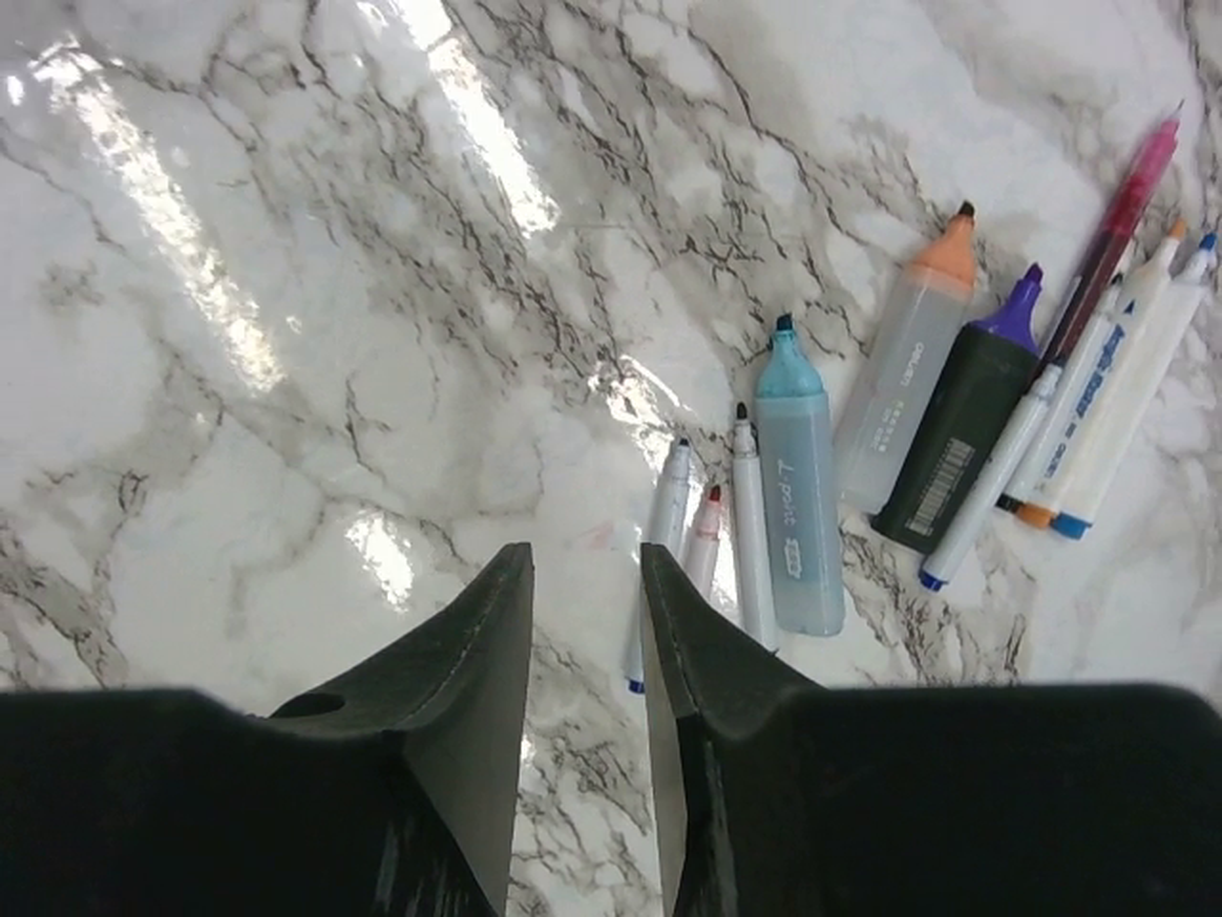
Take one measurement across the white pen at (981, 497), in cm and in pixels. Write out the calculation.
True span ~ 8.3 cm
Endpoints: (928, 588), (1059, 368)
Span in the image = sqrt((1059 - 928)**2 + (588 - 368)**2) = 256 px
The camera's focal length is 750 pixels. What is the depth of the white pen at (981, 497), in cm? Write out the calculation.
Distance from the camera = focal length * true span / span in the image = 750 * 8.3 / 256 = 24.3 cm
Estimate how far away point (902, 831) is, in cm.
3.0
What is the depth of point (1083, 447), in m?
0.251
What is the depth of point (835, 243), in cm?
24.1
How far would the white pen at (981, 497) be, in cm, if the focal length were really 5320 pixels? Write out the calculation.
Distance from the camera = focal length * true span / span in the image = 5320 * 8.3 / 256 = 172.5 cm
